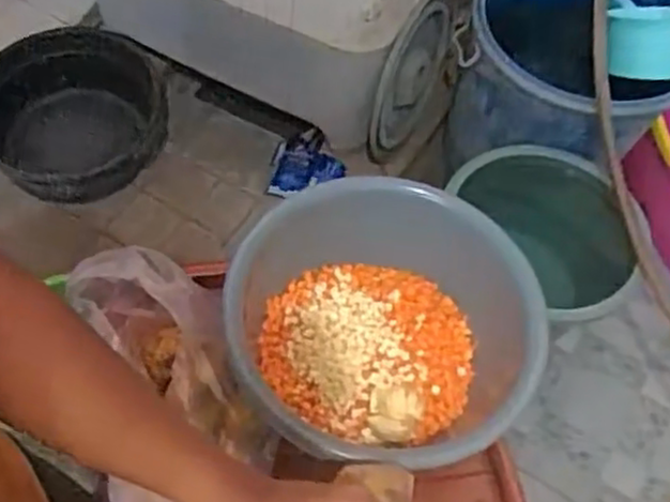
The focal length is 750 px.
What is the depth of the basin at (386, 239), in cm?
76.6
